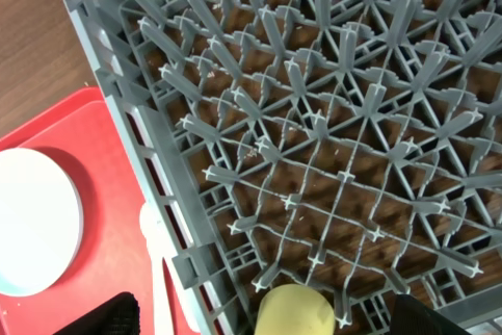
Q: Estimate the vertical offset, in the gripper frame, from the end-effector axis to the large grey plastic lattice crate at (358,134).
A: Down 2.6 centimeters
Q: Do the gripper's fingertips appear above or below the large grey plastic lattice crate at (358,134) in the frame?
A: Below
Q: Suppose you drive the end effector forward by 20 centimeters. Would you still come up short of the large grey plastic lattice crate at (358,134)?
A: Yes
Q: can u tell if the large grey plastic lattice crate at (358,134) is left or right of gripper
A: Right
